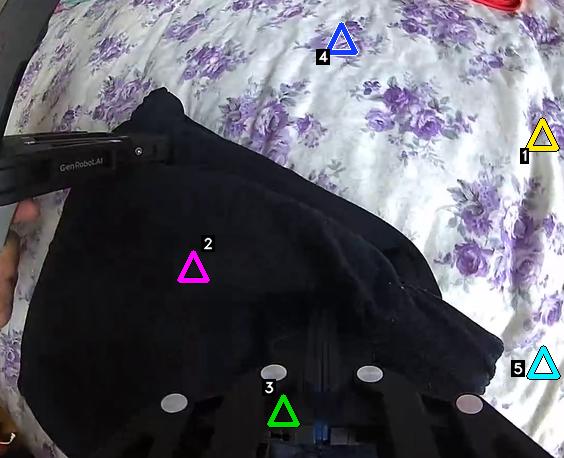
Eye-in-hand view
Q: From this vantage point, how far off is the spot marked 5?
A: 12.0 cm from the camera.
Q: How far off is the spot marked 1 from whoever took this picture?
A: Its depth is about 15.0 cm.
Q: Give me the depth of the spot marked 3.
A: The camera is 7.4 cm from the spot marked 3.
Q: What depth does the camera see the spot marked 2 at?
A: Looks like 15.1 cm.
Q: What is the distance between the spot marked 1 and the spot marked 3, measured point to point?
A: They're about 21.4 cm apart.
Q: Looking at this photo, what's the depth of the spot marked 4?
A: Looks like 20.9 cm.
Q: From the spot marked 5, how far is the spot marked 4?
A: About 25.7 cm, straight-line.
